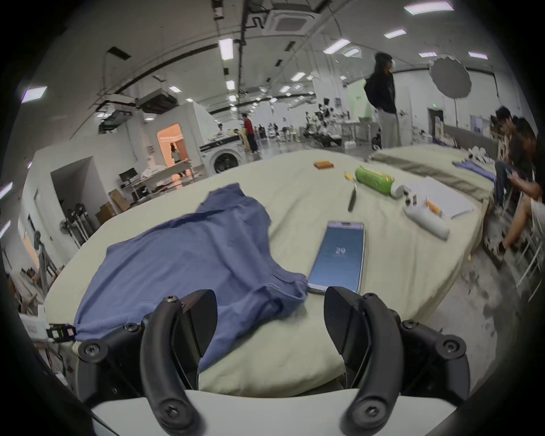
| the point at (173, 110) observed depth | 4.94 m. |
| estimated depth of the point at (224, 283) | 0.23 m. |
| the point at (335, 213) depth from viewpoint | 0.34 m. |
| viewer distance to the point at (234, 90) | 6.23 m. |
